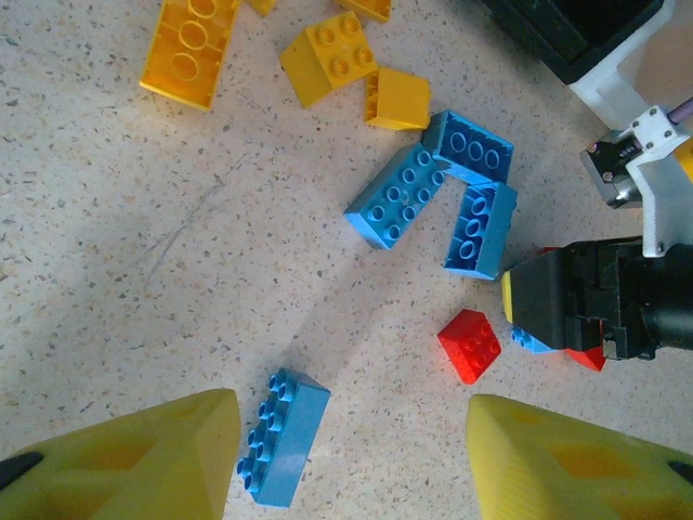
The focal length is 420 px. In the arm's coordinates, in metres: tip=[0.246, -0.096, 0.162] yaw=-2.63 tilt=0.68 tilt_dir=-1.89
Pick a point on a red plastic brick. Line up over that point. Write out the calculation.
Red plastic brick: pixel (470, 343)
Spot straight below the gripper: (209, 315)
Gap right in the image ~ 0.166 m
Gap up in the image ~ -0.030 m
Image right, in the arm's axes = (cos(yaw), sin(yaw)) = (cos(-2.63), sin(-2.63)) = (-0.872, -0.490)
Image up, in the arm's axes = (-sin(yaw), cos(yaw)) = (0.490, -0.872)
Move = gap right * image right + gap up * image up = 0.166 * (-0.872, -0.490) + (-0.030) * (0.490, -0.872) = (-0.159, -0.055) m
Target = tip + move = (0.246, -0.096) + (-0.159, -0.055) = (0.087, -0.151) m
Length of the move = sqrt((-0.159)**2 + (-0.055)**2) = 0.168 m
Lined up before moving (within 0.02 m)? 0.168 >= 0.02, so no
